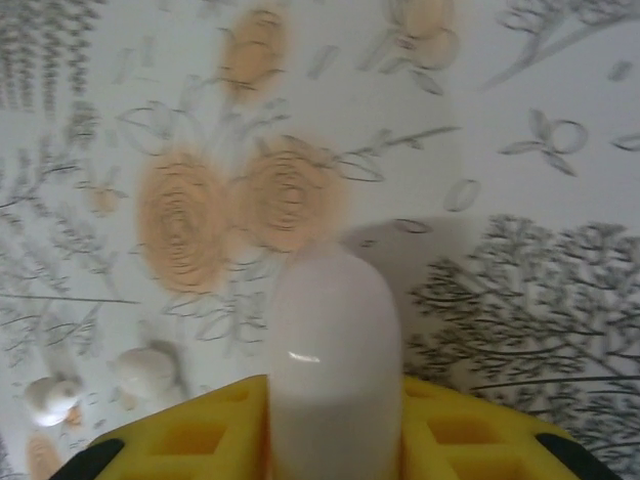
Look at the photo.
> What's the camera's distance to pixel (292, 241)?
10.4 centimeters
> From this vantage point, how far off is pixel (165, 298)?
13.4 centimeters
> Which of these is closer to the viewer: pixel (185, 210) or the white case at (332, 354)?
the white case at (332, 354)
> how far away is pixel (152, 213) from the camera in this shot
13.3 centimeters
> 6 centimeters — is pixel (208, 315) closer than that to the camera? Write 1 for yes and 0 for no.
0
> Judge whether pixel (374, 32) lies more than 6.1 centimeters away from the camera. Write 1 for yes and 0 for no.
1
